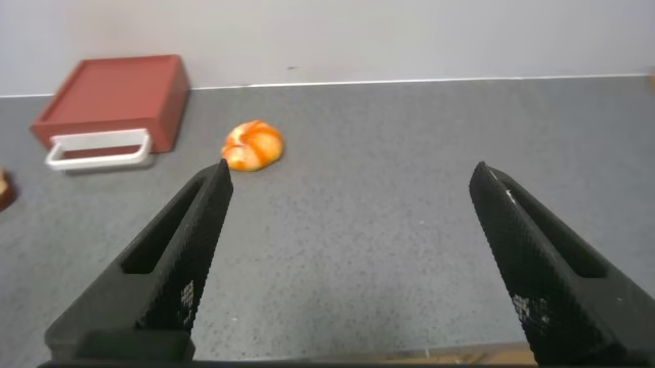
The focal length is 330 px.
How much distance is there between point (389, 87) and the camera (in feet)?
2.39

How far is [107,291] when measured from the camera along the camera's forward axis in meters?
0.07

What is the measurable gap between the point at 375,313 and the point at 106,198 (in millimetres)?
443

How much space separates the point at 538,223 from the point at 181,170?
1.833ft

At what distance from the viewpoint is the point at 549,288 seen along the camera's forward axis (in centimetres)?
8.0

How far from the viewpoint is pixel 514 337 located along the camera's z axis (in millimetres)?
381

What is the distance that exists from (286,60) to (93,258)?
49.8cm

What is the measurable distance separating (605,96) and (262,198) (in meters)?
0.76

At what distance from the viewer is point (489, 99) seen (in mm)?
699

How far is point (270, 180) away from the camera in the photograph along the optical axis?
0.55 m

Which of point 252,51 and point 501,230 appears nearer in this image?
point 501,230

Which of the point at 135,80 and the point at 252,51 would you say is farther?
the point at 252,51

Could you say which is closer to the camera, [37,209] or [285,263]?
[285,263]

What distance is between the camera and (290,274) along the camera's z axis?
0.43 metres

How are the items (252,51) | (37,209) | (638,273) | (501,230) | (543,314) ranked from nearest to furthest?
(543,314), (501,230), (638,273), (37,209), (252,51)

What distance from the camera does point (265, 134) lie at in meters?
0.55

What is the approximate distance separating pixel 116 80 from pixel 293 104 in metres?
0.33

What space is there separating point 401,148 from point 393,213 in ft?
0.48

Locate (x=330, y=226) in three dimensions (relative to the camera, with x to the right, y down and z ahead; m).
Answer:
(0.007, 0.057, 0.485)

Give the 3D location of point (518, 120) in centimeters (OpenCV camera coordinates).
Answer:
(38.3, -13.4, 65.3)

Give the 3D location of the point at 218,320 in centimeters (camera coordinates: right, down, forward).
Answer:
(-12.7, 15.9, 39.6)

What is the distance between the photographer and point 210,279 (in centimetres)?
43.1

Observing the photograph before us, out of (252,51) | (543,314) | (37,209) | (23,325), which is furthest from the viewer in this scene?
(252,51)
